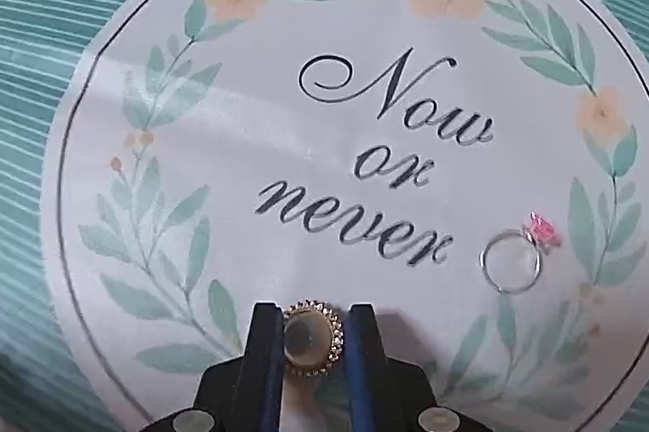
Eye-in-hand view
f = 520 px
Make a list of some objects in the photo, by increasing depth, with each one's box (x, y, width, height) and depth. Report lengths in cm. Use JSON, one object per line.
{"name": "jewelry", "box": [283, 300, 61, 77], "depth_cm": 12.6}
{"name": "jewelry", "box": [479, 213, 82, 82], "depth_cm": 13.5}

